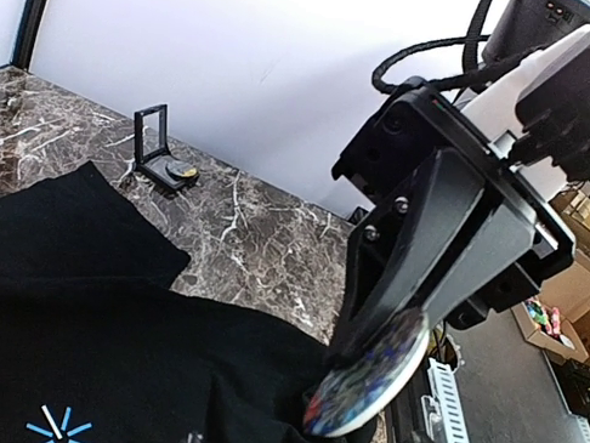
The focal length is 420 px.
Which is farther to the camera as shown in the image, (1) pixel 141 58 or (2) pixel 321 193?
(2) pixel 321 193

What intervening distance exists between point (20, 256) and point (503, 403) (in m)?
0.632

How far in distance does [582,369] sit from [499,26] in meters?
0.815

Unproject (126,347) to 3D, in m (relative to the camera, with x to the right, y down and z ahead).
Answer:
(-0.142, 0.106, 0.321)

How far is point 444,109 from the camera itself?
0.147 meters

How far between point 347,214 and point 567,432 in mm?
574

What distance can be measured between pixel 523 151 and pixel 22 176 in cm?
49.1

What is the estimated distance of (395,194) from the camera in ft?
0.518

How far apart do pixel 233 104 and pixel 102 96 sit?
0.257m

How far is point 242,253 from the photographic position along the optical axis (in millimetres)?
512

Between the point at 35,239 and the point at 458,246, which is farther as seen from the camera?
the point at 35,239

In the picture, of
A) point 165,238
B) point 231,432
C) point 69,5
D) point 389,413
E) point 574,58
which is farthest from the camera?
point 69,5

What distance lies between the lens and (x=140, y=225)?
1.488ft

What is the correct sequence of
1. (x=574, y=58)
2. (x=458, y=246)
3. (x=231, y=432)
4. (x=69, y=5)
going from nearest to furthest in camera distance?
(x=574, y=58), (x=458, y=246), (x=231, y=432), (x=69, y=5)

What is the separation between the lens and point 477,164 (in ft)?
0.445

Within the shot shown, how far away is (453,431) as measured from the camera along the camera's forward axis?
426 millimetres

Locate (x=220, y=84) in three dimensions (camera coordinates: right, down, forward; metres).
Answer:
(-0.128, -0.236, 0.684)

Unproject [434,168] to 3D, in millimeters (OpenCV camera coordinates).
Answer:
(46, -18, 133)

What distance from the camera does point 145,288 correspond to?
34.8 cm

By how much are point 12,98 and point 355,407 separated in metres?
0.663

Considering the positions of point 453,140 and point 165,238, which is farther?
point 165,238

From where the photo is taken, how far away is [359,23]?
0.609 meters

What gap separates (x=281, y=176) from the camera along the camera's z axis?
2.517 feet
